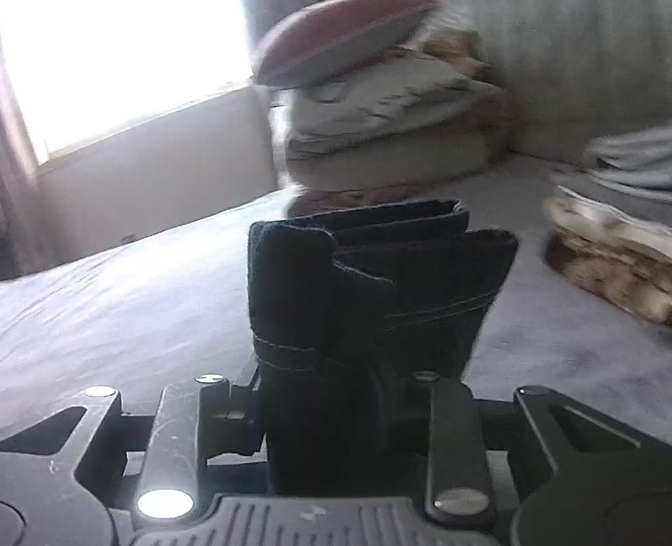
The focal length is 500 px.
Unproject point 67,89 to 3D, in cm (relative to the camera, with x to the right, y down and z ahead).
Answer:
(-152.6, -102.3, 242.8)

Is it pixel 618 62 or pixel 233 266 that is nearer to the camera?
pixel 618 62

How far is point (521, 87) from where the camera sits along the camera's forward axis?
971 millimetres

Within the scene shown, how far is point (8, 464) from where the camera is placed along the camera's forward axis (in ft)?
0.186

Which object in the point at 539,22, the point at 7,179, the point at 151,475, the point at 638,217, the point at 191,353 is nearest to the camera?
the point at 151,475

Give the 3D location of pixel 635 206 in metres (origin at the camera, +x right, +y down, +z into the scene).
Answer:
(0.229, -0.046, 0.333)

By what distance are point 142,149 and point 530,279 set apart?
8.025 ft

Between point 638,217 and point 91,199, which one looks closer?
point 638,217

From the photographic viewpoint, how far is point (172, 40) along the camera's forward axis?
246.6 cm

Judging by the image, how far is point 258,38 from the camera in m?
2.295

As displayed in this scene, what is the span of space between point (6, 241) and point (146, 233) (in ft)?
2.620

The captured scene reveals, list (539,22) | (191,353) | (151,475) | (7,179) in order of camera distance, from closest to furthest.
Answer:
1. (151,475)
2. (191,353)
3. (539,22)
4. (7,179)

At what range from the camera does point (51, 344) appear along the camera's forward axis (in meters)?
0.771

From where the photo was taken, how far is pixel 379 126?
3.097 feet

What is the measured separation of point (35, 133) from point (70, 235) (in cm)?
62.5

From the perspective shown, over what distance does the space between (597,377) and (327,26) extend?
0.816m

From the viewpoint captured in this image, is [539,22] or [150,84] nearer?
[539,22]

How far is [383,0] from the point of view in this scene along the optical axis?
88.1 centimetres

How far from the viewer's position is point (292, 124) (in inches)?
37.37

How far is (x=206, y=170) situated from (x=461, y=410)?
2.643 meters

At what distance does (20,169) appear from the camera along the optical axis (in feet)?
7.486

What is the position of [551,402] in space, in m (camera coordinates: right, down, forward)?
(0.039, 0.024, 0.084)

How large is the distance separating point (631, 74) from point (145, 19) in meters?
2.586
